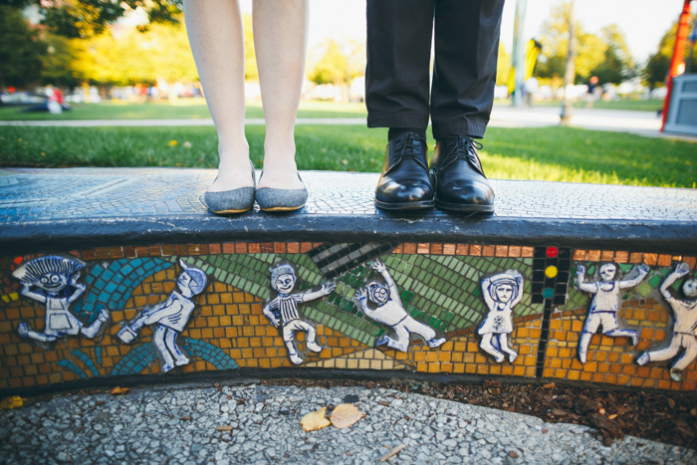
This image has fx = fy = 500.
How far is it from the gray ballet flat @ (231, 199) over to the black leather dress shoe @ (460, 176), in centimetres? ~41.5 centimetres
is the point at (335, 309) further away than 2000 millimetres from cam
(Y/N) N
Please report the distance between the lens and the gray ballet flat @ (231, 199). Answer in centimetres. ~89.1 centimetres
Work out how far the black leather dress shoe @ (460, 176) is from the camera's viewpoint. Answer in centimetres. ~90.7 centimetres
